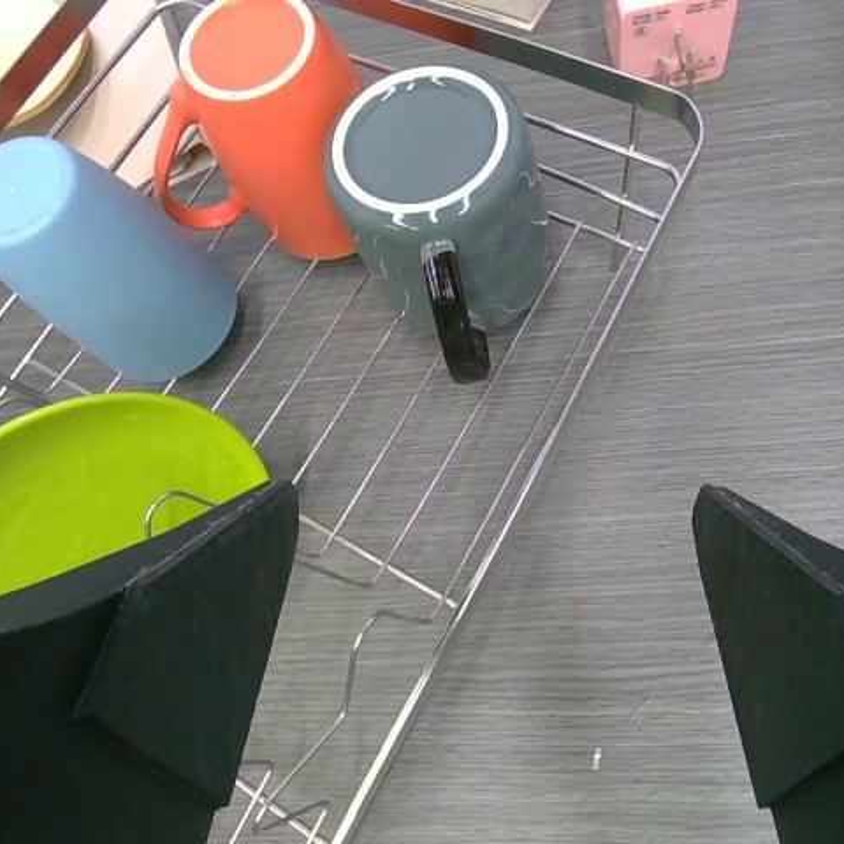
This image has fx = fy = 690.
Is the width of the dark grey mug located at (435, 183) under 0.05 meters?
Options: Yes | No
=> No
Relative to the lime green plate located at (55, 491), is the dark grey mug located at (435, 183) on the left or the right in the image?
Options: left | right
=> right
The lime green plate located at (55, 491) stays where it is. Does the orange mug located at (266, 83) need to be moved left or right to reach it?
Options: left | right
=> left
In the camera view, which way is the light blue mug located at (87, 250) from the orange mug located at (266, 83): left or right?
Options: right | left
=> left
